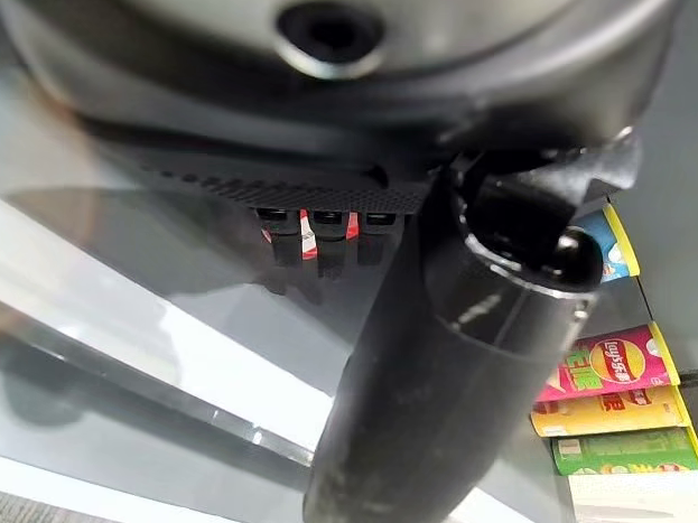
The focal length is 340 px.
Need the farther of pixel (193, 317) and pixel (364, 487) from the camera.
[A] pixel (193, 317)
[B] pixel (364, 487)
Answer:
A
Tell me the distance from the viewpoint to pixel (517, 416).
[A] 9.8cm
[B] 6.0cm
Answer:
B
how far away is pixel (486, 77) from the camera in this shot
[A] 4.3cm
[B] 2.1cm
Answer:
A
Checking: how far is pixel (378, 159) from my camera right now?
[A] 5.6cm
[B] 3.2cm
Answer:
A
